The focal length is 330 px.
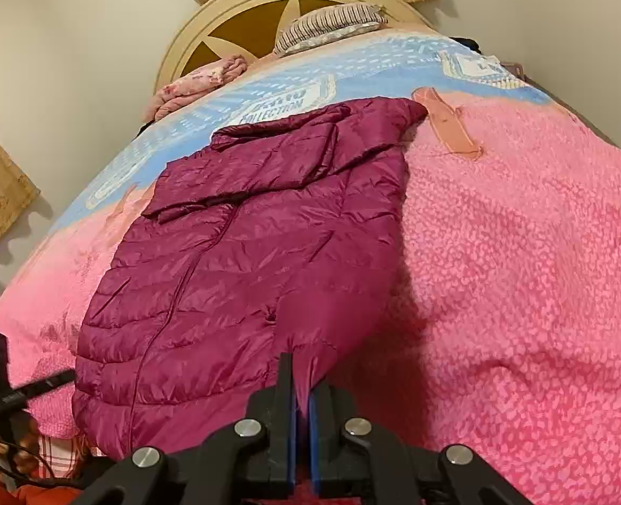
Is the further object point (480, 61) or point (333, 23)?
point (333, 23)

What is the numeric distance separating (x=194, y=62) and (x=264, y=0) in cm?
61.8

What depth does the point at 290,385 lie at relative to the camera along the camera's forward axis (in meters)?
0.098

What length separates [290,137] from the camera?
454mm

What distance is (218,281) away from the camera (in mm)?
299

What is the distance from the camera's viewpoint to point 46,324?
0.438m

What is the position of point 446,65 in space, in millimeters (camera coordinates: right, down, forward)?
(311, -432, 624)

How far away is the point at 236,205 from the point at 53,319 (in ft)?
1.303

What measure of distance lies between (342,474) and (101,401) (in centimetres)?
29.7

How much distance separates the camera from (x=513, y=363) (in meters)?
0.151

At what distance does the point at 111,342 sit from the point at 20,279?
0.793 meters

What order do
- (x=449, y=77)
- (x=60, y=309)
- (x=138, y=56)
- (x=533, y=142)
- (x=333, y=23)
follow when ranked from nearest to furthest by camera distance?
(x=533, y=142) → (x=60, y=309) → (x=449, y=77) → (x=333, y=23) → (x=138, y=56)

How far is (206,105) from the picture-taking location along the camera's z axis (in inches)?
48.00

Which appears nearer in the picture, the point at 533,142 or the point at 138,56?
the point at 533,142

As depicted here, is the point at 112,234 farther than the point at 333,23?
No

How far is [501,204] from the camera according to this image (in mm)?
232

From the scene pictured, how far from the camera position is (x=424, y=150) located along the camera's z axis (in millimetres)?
359

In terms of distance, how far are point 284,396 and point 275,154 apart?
15.19 inches

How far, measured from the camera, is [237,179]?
42.2 cm

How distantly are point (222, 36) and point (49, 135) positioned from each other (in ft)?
4.289

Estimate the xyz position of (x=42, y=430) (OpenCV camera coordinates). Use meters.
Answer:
(-0.346, 0.223, 0.273)

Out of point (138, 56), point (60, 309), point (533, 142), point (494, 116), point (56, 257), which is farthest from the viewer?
point (138, 56)

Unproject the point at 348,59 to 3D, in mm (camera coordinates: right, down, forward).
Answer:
(127, -631, 940)
